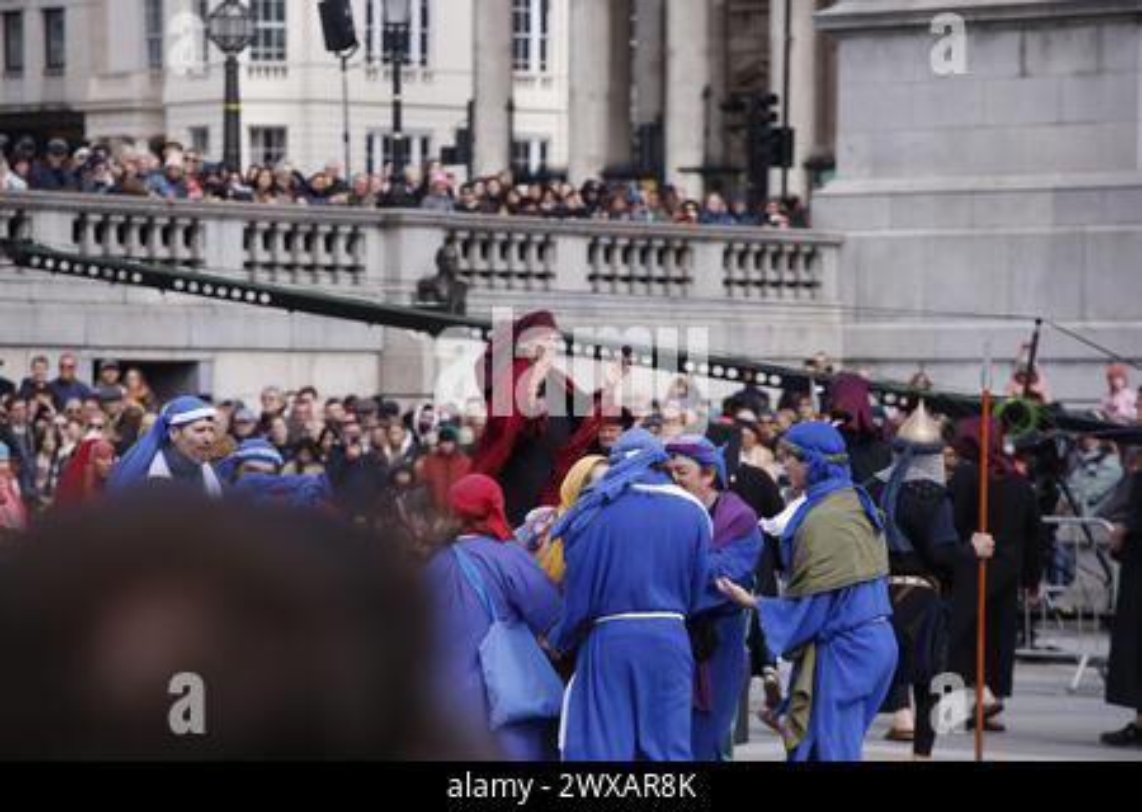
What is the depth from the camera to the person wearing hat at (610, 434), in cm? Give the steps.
Edge pixels: (626, 407), (588, 454)
Actual span across the line of sight ≈ 22.9 cm
Span in pixels = sqrt((626 - 588)^2 + (454 - 407)^2) = 60 px
Focal length ≈ 3630 px
Depth = focal length * actual span / span in pixels = 3630 * 22.9 / 60 = 1385.5 cm
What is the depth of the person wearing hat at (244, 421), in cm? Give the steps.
Edge pixels: (243, 405), (243, 440)
Actual span across the line of sight ≈ 22.9 cm
Span in pixels = 440 - 405 = 35 px
Depth = focal length * actual span / span in pixels = 3630 * 22.9 / 35 = 2375.1 cm
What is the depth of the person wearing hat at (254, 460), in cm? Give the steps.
Edge pixels: (216, 468), (282, 454)
Actual span across the line of sight ≈ 26.4 cm
Span in pixels = sqrt((282 - 216)^2 + (468 - 454)^2) = 67 px
Depth = focal length * actual span / span in pixels = 3630 * 26.4 / 67 = 1430.3 cm
